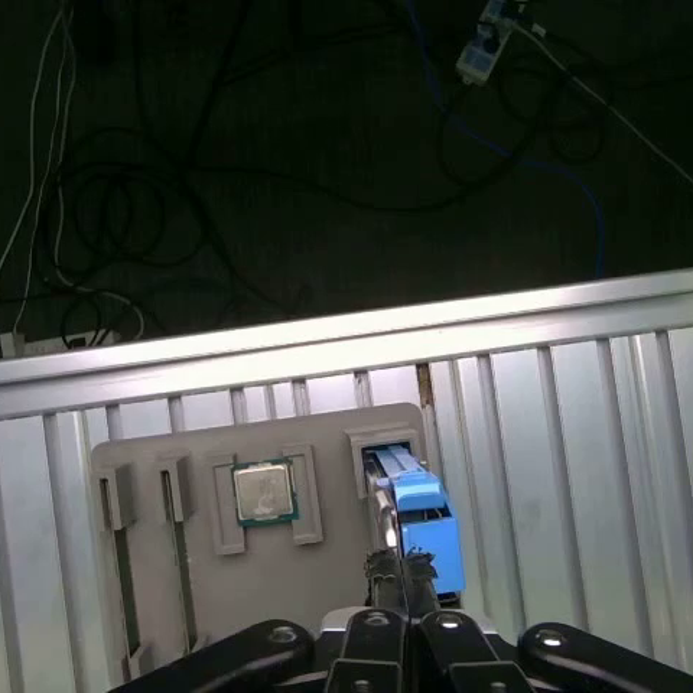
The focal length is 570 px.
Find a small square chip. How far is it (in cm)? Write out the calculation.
Location: (266, 497)
Endpoints: (261, 462), (268, 523)
Apparent size = √((268 - 261)² + (523 - 462)²) = 61 px
Real size ≈ 3.6 cm
Distance from the camera = focal length × real size / apparent size = 570 × 3.6 / 61 = 33.6 cm
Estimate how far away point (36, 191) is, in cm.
119.7
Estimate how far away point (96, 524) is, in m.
0.328
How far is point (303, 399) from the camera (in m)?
0.364
